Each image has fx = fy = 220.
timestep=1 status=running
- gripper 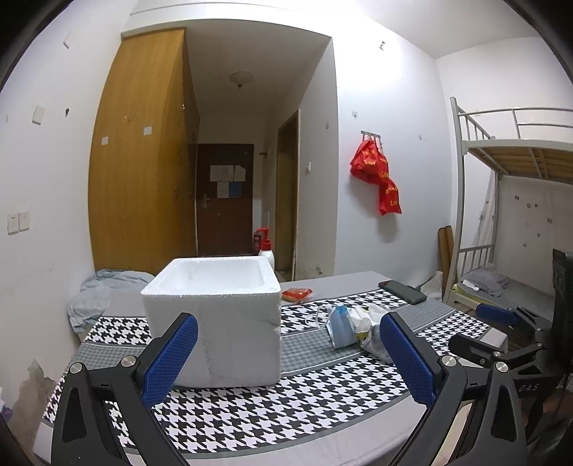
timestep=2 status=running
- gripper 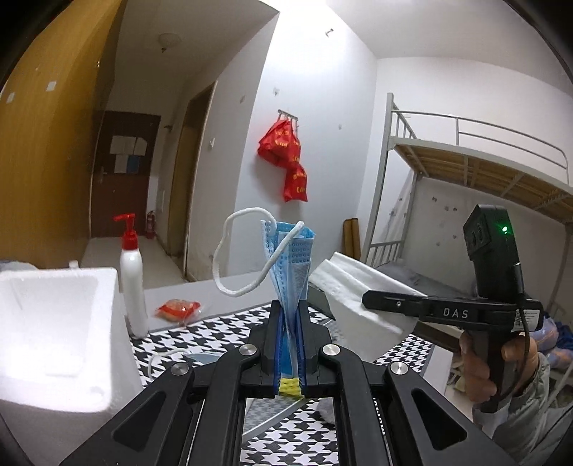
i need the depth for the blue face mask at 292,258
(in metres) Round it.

0.1 meters

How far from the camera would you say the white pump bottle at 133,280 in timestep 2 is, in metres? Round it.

0.3 meters

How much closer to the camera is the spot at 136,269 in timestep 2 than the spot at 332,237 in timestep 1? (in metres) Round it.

1.4 meters

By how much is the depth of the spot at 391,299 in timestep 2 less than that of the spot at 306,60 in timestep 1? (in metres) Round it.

1.5 meters

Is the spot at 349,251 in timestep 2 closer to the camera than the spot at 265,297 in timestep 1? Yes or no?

No

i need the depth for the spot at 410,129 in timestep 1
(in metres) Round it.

1.6 meters

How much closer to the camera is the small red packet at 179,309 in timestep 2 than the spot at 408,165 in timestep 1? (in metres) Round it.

1.3 meters

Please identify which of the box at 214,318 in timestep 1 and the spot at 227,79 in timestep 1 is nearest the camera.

The box at 214,318 in timestep 1

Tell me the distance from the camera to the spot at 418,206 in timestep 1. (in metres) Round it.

1.8 meters

